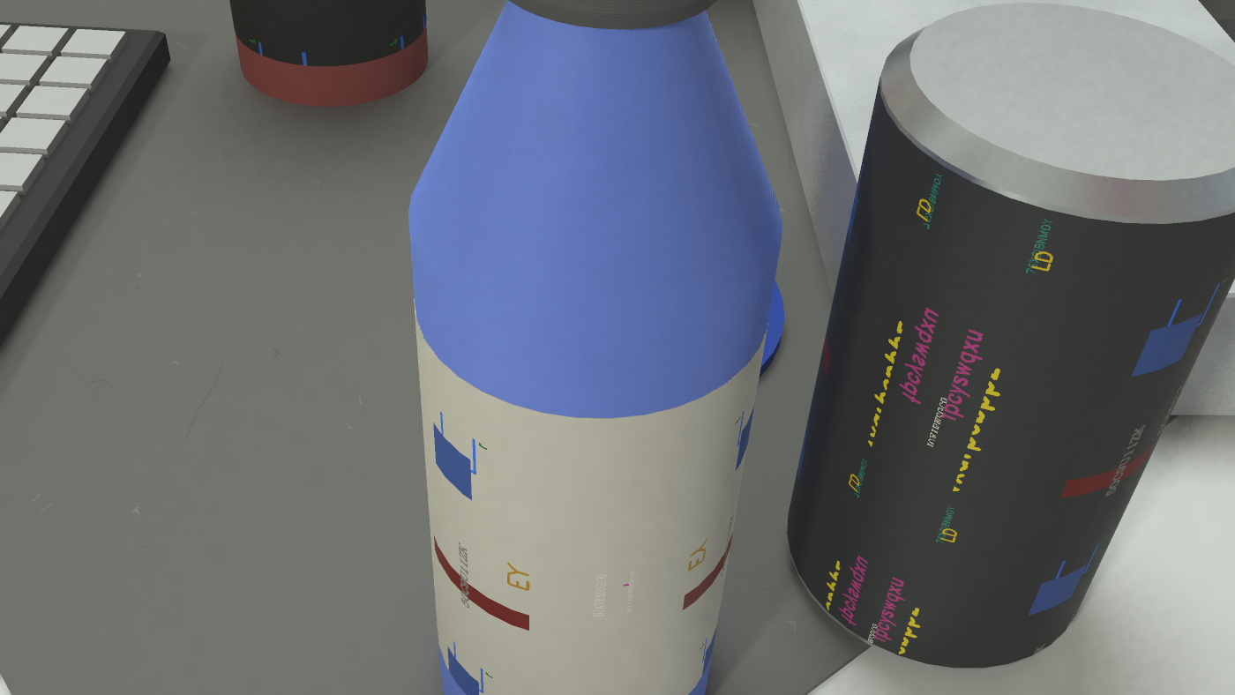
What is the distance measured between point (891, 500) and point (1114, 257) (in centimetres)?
6.8

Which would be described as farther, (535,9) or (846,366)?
(846,366)

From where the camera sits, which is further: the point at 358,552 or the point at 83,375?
the point at 83,375

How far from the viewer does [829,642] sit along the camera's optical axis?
0.879 ft

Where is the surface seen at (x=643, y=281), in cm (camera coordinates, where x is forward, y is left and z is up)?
(16.5, -0.3, 0.9)

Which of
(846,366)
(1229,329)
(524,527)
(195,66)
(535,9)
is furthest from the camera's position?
(195,66)

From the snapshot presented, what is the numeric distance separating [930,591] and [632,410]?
99 mm

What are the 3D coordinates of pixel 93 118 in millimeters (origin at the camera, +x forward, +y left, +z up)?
(383, 160, 70)

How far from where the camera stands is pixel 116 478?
293 millimetres

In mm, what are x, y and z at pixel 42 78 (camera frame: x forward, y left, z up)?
(394, 180, 84)

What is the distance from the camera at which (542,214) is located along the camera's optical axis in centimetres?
16.2

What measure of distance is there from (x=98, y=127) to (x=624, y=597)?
0.260m

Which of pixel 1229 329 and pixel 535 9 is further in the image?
pixel 1229 329

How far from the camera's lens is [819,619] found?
272 millimetres

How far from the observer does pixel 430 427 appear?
0.199 meters

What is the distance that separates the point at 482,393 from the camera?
0.180 meters

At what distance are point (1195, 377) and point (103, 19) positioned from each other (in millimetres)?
385

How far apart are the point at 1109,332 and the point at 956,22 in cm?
6.2

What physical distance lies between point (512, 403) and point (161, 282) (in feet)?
0.672

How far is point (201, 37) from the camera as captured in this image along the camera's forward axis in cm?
45.4

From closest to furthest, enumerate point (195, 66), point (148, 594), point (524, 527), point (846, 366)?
point (524, 527)
point (846, 366)
point (148, 594)
point (195, 66)

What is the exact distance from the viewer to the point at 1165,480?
312mm

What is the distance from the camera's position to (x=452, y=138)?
172mm
